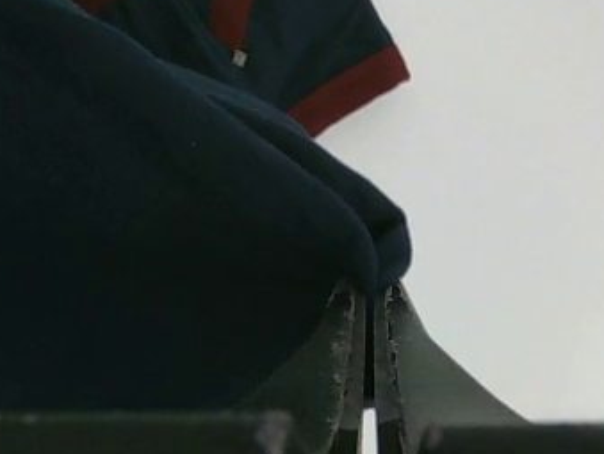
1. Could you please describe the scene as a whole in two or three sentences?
A dark navy fabric item, which appears to be a garment, fills much of the left side of the view, with dark red trim visible near the top. A fold of the fabric is positioned at the tips of a gripper whose worn, dark fingers extend up from the bottom edge. The background on the right is a plain, pale surface.
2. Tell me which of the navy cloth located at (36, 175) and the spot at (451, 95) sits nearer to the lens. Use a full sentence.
Checking the navy cloth located at (36, 175) against the spot at (451, 95), the one with less depth is the navy cloth located at (36, 175).
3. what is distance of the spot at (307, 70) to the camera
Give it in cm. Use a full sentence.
Looking through the camera, the spot at (307, 70) is about 28.9 cm away.
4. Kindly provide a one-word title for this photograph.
Fabric
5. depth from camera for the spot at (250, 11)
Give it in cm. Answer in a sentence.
The distance from the camera to the spot at (250, 11) comes out to 27.7 cm.
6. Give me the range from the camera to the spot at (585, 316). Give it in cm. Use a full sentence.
Measured from the camera, the spot at (585, 316) is 37.2 cm away.
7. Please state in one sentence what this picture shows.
The picture shows a robotic or hand-held gripper pinching a dark navy fabric item with dark red trim above a plain white surface.
